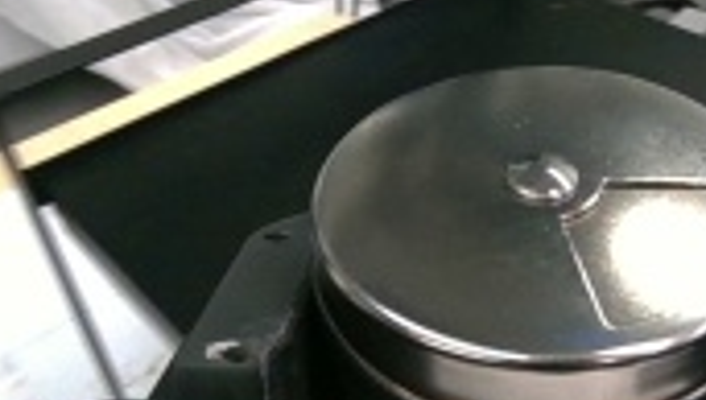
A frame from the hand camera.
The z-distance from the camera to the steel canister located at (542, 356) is 6.5 centimeters.
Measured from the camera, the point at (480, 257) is 7.3 centimeters away.
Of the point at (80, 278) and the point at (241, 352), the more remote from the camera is the point at (80, 278).
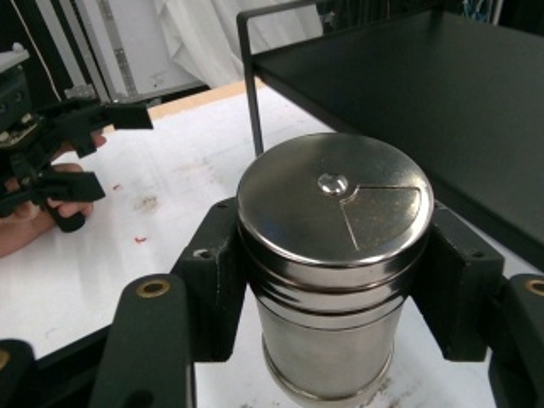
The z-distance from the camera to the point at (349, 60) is 27.1 centimeters.
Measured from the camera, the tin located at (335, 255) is 6.6 centimeters away.
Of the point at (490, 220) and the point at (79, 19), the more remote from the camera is the point at (79, 19).
